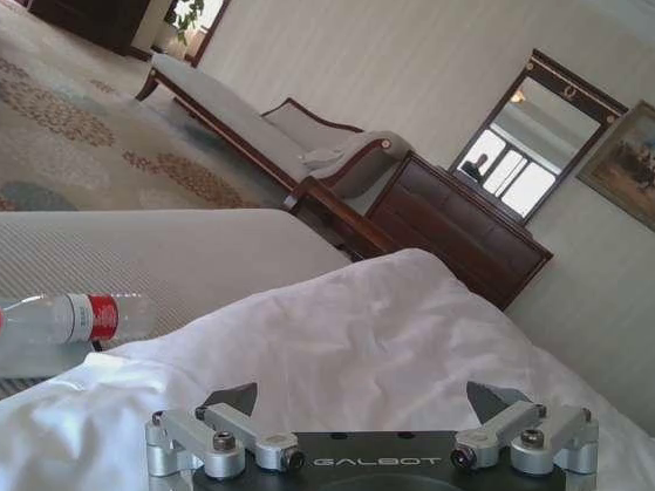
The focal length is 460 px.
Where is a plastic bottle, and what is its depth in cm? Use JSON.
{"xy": [43, 320], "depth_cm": 55.3}
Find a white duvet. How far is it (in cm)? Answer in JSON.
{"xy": [374, 345], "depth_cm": 70.7}
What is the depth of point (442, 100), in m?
3.37
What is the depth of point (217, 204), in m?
2.62
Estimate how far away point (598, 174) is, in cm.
312.7
